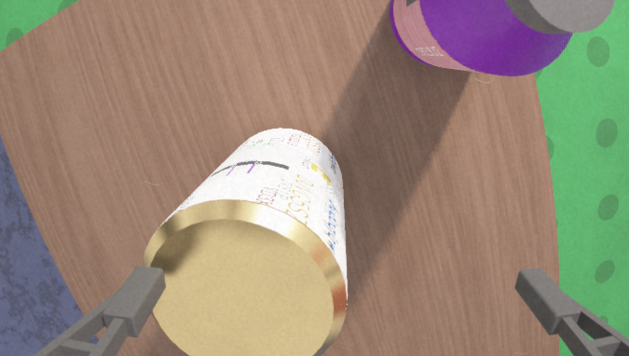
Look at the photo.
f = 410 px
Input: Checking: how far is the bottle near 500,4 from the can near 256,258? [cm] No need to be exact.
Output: 10 centimetres
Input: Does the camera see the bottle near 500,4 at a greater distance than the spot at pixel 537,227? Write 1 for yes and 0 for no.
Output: 0
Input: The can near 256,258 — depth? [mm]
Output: 112 millimetres
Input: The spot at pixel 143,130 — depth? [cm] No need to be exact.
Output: 23 centimetres
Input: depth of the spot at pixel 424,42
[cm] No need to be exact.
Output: 15 centimetres
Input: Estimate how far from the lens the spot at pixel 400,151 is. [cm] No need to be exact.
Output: 23 centimetres
